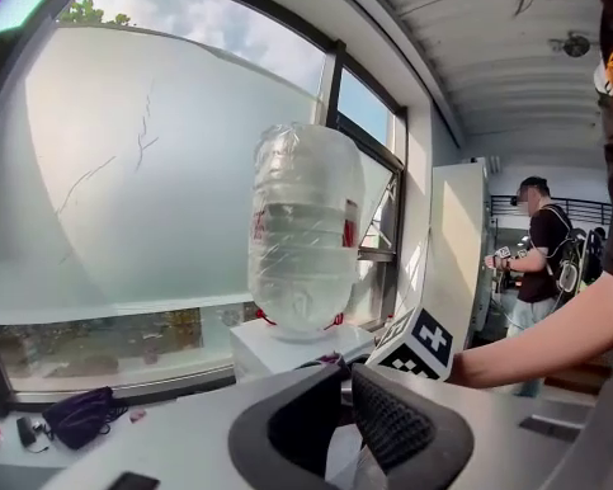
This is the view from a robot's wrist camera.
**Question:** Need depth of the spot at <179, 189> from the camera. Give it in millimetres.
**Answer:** roughly 742 mm

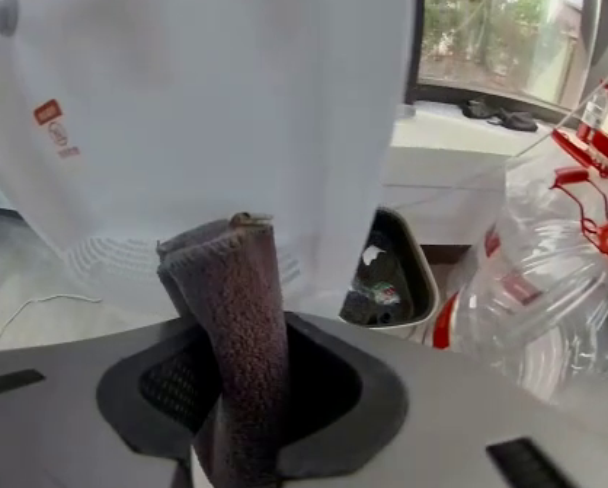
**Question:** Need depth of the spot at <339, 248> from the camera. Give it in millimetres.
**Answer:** roughly 135 mm

